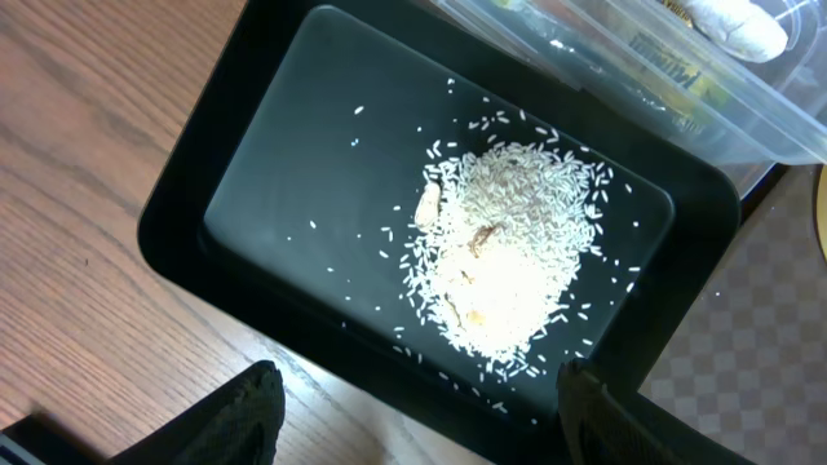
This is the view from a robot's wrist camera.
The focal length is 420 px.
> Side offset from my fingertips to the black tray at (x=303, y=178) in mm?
68 mm left
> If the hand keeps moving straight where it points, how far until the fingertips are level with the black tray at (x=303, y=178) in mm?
Around 171 mm
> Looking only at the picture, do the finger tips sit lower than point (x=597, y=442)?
No
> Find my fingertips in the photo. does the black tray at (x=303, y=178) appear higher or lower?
Higher
